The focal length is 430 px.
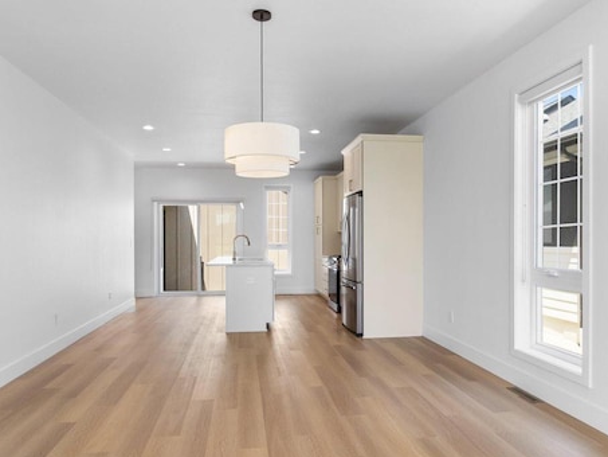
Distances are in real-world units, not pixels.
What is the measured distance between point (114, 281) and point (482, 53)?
18.0ft

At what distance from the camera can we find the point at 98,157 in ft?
18.8

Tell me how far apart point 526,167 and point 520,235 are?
21.4 inches

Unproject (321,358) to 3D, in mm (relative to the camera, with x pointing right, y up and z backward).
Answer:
(166, -1280, -4199)

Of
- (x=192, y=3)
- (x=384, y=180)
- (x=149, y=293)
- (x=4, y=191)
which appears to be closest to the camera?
(x=192, y=3)

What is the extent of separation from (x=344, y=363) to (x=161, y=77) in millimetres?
3122

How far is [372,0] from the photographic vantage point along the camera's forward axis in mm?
2756

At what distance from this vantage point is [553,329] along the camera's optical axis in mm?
3299

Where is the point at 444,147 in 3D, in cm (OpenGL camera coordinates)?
(149, 85, -468)

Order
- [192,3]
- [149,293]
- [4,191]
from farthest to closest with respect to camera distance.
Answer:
[149,293] > [4,191] > [192,3]

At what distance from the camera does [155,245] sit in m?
8.63

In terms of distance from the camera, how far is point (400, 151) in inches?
203

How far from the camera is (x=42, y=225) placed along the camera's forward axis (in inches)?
159

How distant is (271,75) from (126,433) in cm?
307

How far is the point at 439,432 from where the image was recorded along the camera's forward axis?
257cm

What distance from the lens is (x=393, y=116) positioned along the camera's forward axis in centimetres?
531

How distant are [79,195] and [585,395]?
5.19m

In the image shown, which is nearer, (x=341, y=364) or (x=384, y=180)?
(x=341, y=364)

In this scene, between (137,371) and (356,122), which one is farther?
(356,122)

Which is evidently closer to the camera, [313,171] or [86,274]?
[86,274]

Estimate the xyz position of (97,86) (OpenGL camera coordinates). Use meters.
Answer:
(-2.00, 1.36, -4.16)

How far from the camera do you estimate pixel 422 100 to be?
4.70m

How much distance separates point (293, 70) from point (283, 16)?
2.98ft
